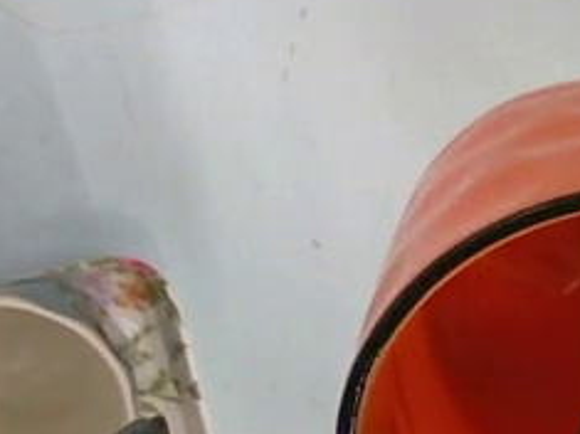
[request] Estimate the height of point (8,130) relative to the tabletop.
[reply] About 0 millimeters
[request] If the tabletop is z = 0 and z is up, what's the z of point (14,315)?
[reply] About 111 millimeters
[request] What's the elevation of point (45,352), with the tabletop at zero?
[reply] About 102 millimeters
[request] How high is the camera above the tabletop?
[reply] About 413 millimeters
